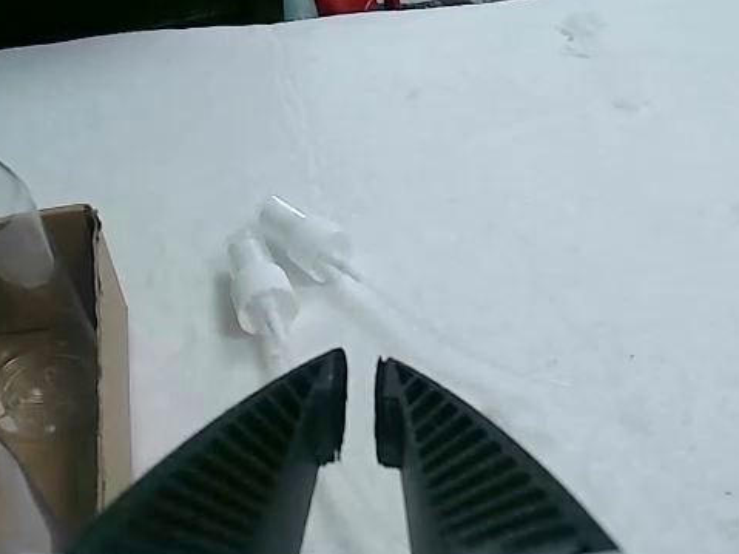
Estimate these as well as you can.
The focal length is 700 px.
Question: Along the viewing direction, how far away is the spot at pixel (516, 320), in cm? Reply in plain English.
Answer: About 29.8cm.

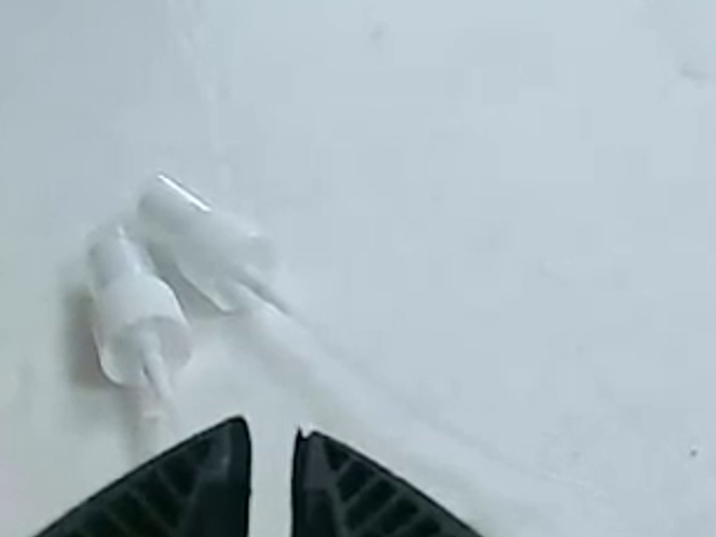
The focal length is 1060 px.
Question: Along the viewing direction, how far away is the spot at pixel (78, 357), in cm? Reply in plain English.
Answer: About 29.3cm.

